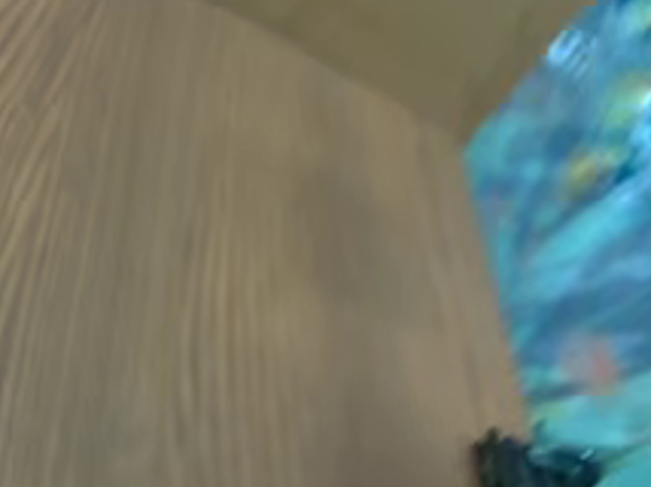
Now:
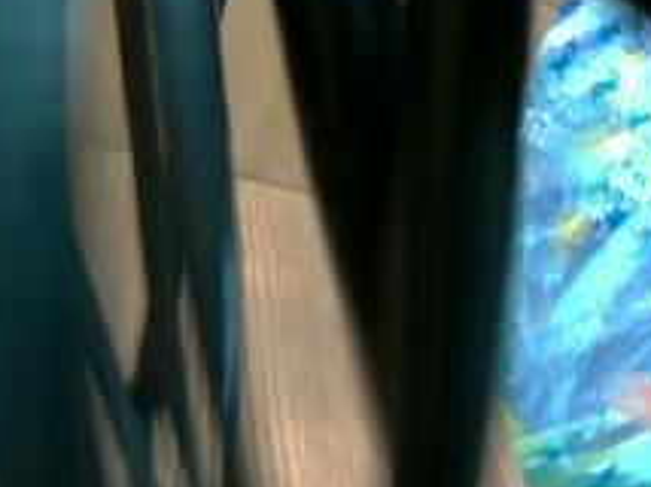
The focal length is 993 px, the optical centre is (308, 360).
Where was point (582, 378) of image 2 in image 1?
[541, 328]
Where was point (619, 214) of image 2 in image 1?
[626, 169]
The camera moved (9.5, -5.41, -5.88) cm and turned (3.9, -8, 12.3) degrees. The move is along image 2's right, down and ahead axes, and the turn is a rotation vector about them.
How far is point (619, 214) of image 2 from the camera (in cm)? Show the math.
In image 1: (626, 169)
Lens distortion: small
With the camera's turn undone = (626, 169) rotated by (-3.9, 8, -12.3) degrees = (737, 149)
Disparity in x = 737 - 619 = 118 px
Pixels from centre = 737 - 308 = 429 px
Depth = (focal length * move right - pixels from centre * move ahead) / disparity = (993 * 9.5 - 429 * (-5.88)) / 118 = (9433.5 - (-2522.52)) / 118 = 11956.02 / 118 = 101.3 cm
